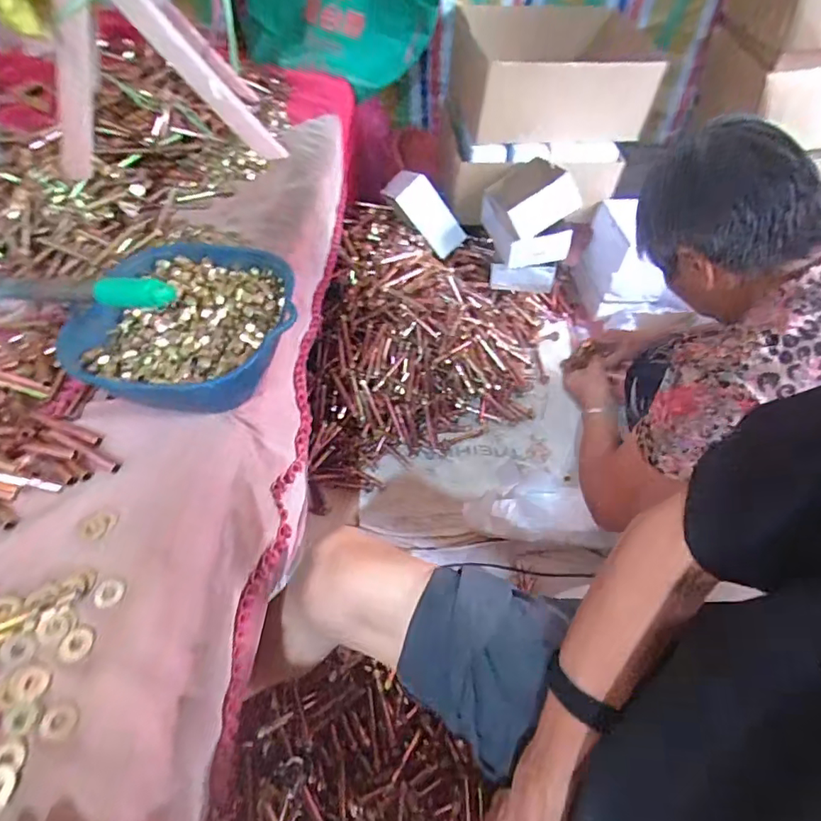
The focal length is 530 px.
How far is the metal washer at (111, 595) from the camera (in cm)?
45.4
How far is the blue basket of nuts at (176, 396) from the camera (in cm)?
59.6
